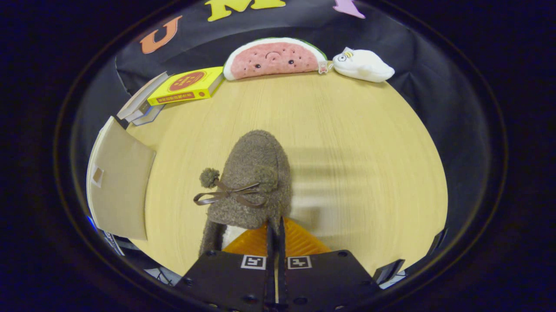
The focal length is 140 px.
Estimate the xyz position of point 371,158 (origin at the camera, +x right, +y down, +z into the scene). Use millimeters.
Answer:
(143, 1, 192)

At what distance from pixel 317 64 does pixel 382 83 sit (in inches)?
9.02

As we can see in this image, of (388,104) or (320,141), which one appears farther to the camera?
(388,104)

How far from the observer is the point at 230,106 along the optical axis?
0.281 metres

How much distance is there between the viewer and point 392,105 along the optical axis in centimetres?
24.3

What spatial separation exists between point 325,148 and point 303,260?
17.8 cm

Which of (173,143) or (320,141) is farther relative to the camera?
(173,143)

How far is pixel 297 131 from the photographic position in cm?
22.8

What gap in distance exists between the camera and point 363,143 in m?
0.207

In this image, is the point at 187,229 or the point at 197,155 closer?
the point at 187,229

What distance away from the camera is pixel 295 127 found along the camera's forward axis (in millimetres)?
233

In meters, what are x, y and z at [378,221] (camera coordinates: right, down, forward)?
(0.138, 0.104, 0.143)

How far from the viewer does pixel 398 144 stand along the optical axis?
19.8cm

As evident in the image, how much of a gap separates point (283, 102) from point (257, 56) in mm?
179

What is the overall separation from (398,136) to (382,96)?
149 millimetres

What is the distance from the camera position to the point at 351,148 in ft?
0.667

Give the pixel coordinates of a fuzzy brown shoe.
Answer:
(254, 182)

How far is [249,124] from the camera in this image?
246mm
